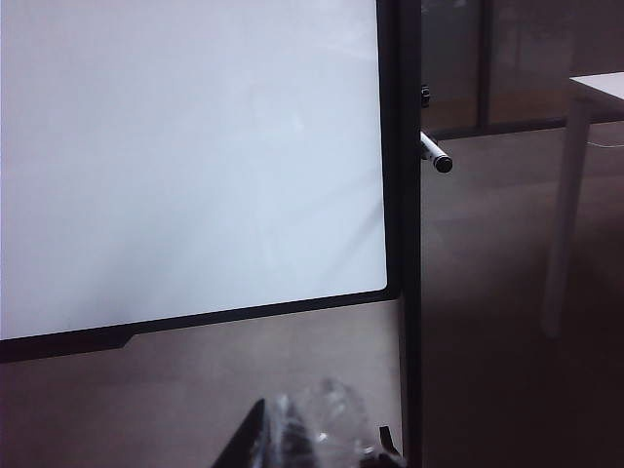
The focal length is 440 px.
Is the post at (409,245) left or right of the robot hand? Hmm, right.
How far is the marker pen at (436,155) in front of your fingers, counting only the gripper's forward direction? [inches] Still 14.4 in.
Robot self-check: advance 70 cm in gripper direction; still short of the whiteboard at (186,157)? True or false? false
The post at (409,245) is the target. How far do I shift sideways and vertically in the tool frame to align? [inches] The sideways and vertical offset from the gripper's axis to the post at (409,245) is 4.2 in to the right and 7.6 in down.
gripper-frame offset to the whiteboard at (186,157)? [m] The TCP reaches the whiteboard at (186,157) after a tool-frame translation of 0.131 m to the left, 0.088 m down and 0.358 m forward.
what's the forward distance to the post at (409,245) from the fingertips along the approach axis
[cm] About 36.1 cm, forward only.
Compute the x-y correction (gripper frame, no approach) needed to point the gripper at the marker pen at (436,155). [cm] To center the marker pen at (436,155) on the tool axis, the gripper moves 12.2 cm to the right and 8.7 cm down.
